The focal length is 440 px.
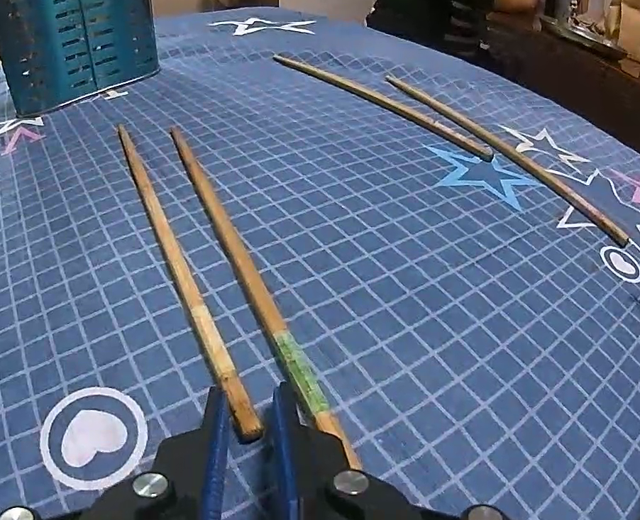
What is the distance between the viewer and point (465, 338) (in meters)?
0.150

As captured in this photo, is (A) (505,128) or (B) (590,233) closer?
(B) (590,233)

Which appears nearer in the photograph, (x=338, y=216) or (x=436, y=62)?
(x=338, y=216)

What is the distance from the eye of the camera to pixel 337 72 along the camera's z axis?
360mm

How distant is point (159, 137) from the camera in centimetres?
25.5

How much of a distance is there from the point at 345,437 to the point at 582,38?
923 millimetres

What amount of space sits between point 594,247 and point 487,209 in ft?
0.213

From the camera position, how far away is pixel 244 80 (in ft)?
1.109

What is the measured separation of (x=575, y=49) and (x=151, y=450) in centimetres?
93.8

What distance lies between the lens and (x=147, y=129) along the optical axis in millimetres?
265

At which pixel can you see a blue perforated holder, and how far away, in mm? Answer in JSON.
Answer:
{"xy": [75, 28], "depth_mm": 281}

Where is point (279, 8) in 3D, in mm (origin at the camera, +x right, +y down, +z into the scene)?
(-52, -432, 657)

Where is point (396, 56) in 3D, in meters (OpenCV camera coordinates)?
(0.088, -0.217, 0.427)

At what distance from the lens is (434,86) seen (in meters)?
0.354

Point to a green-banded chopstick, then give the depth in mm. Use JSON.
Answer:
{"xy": [249, 283], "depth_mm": 159}

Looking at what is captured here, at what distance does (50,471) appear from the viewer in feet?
0.323

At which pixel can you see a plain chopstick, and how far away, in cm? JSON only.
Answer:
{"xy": [178, 269], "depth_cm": 16.1}

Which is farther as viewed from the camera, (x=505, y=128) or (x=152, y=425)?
(x=505, y=128)

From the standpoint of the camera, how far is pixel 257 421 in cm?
11.8

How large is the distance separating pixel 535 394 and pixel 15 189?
28.1 cm
